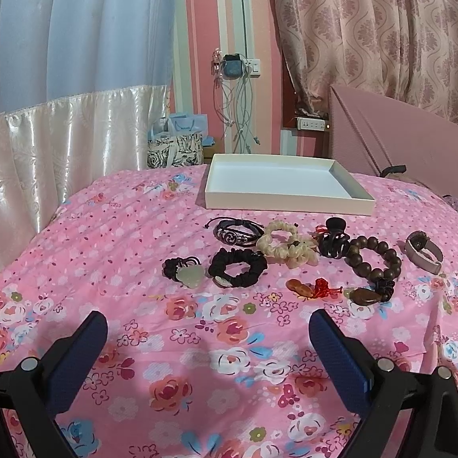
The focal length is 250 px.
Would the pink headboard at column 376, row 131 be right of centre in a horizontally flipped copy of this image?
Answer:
No
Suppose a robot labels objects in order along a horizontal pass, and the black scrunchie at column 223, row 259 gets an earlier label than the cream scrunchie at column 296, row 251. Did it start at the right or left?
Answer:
Left
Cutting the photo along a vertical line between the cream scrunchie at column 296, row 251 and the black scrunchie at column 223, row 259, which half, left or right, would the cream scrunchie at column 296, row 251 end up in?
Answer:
Right
